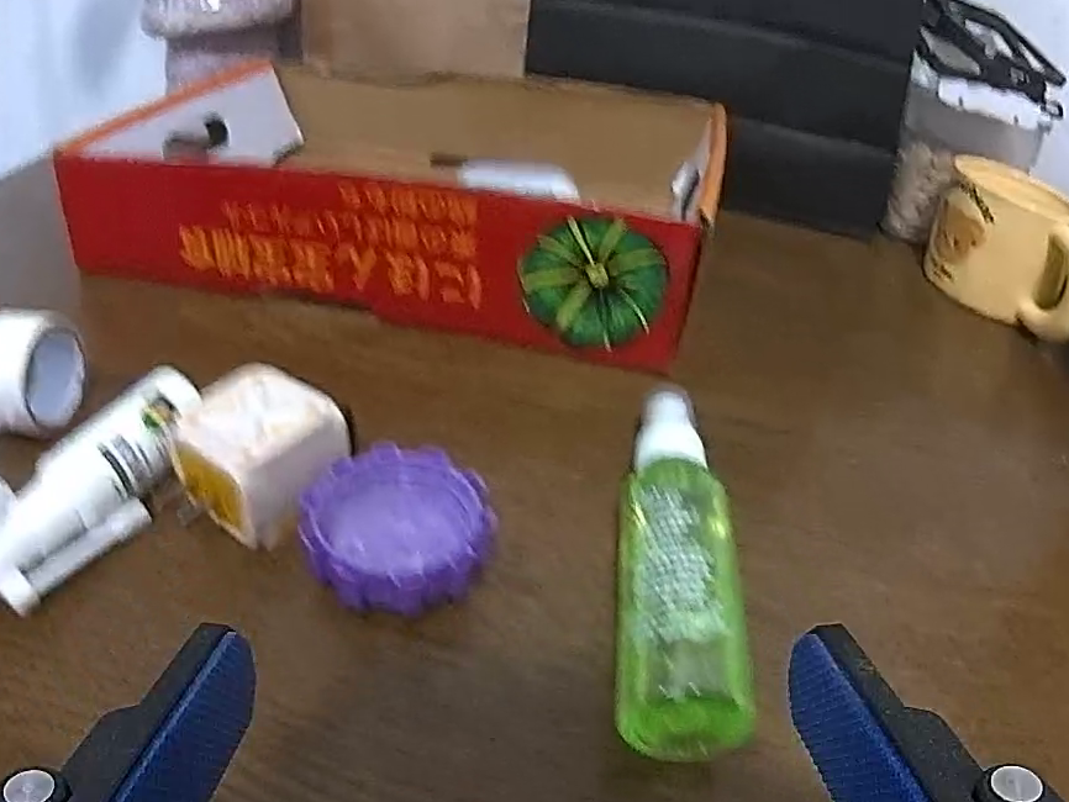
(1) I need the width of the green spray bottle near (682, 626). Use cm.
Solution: 3.0 cm
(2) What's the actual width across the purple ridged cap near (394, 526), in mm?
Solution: 53 mm
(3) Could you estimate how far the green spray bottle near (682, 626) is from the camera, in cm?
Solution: 16.8 cm
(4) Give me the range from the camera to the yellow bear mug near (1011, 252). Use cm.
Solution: 36.4 cm
